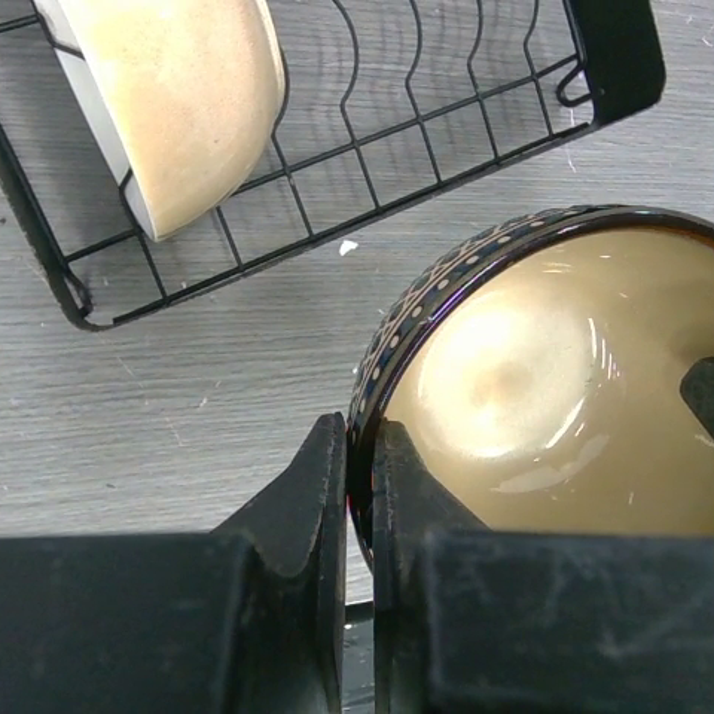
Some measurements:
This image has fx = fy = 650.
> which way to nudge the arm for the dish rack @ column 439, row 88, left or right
Right
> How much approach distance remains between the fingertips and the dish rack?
23.2 cm
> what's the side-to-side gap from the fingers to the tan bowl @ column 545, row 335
5.2 cm right
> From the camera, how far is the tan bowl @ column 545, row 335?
17.7 cm
